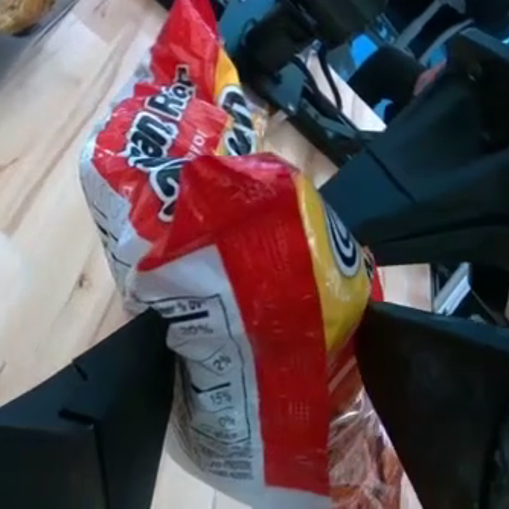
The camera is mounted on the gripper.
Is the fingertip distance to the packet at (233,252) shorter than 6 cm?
yes
